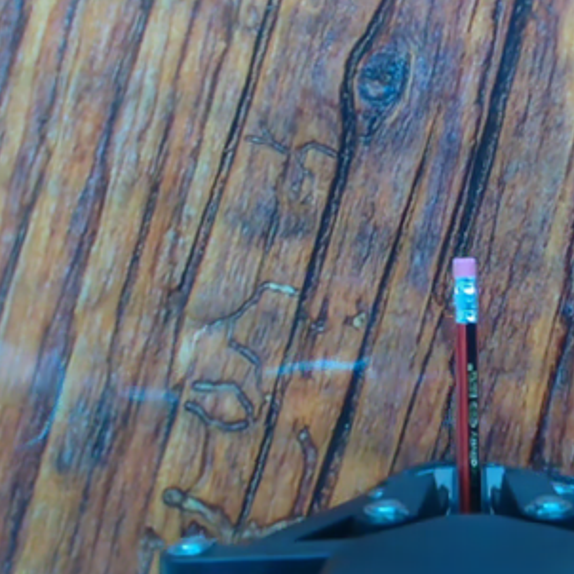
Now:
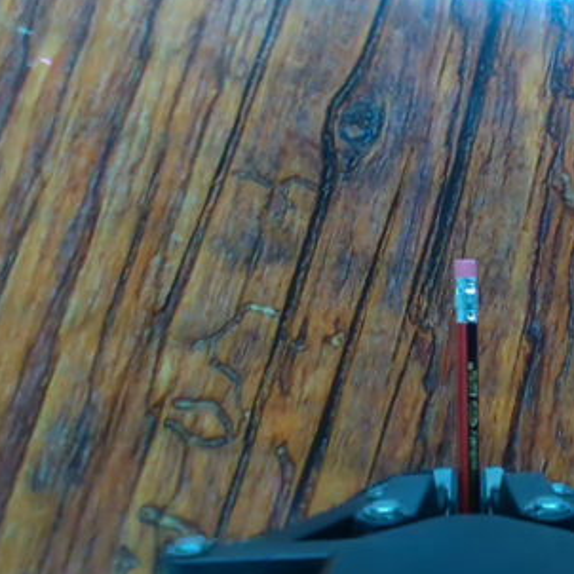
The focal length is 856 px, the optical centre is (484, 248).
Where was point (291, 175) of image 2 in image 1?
[308, 140]
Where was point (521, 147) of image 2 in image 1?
[561, 103]
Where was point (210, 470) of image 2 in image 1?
[232, 453]
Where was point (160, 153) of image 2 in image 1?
[168, 116]
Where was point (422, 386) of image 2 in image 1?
[448, 370]
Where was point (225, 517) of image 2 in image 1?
[248, 501]
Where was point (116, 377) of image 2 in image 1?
[135, 358]
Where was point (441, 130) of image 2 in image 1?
[472, 85]
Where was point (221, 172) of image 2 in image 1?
[233, 137]
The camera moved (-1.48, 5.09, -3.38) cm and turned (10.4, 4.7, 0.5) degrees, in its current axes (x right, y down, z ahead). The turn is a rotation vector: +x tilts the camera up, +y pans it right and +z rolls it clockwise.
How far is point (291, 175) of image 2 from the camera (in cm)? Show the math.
Match in image 1: (308, 140)
Lens distortion: small
With the camera's turn undone = (308, 140) rotated by (-10.4, -4.7, -0.5) degrees = (234, 297)
Shift in y = 297 - 175 = 122 px
Pixels from centre = 297 - 248 = 49 px
Depth = (focal length · move down - pixels from centre · move ahead) / shift = (856 · 5.09 - 49 · (-3.38)) / 122 = (4357.04 - (-165.62)) / 122 = 4522.66 / 122 = 37.1 cm
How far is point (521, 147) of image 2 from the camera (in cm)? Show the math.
Match in image 1: (561, 103)
Lens distortion: small
With the camera's turn undone = (561, 103) rotated by (-10.4, -4.7, -0.5) degrees = (489, 260)
Shift in y = 260 - 147 = 113 px
Pixels from centre = 260 - 248 = 12 px
Depth = (focal length · move down - pixels from centre · move ahead) / shift = (856 · 5.09 - 12 · (-3.38)) / 113 = (4357.04 - (-40.56)) / 113 = 4397.6 / 113 = 38.9 cm
